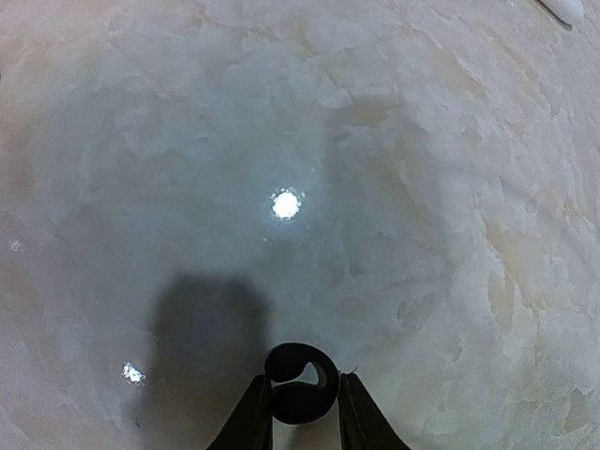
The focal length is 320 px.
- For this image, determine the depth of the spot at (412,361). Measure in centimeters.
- 10.6 centimeters
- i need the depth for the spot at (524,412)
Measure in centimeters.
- 11.1 centimeters
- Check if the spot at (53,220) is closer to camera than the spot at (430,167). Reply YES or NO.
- YES
